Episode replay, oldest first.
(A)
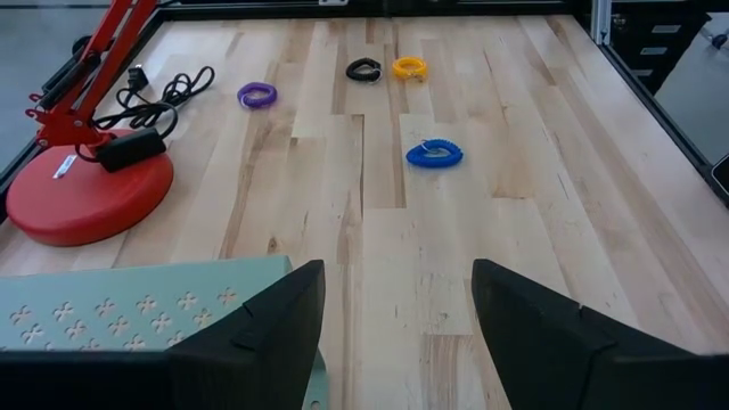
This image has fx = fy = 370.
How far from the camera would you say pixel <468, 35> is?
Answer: 60.1 cm.
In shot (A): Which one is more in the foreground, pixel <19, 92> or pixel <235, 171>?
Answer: Pixel <235, 171>.
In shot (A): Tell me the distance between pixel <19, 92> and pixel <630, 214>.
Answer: 304.8 cm.
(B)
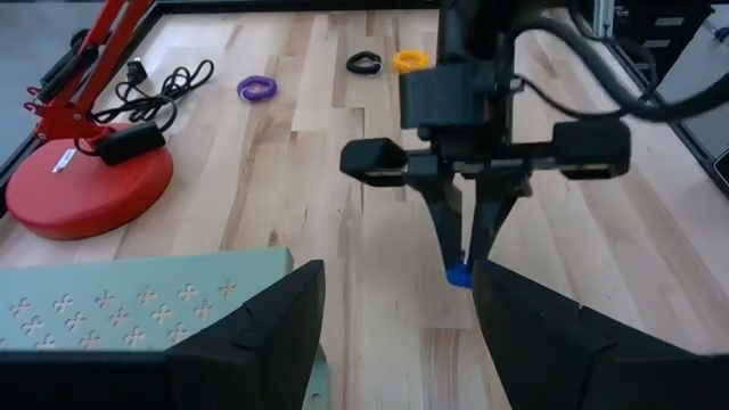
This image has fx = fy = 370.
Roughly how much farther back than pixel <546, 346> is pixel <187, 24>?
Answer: 54.9 cm.
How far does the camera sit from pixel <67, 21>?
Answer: 270.7 cm.
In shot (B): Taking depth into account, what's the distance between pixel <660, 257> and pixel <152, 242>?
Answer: 46.0 cm.
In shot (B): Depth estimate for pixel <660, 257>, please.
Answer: 32.2 cm.
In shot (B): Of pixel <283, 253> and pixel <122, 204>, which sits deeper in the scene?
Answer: Pixel <122, 204>.
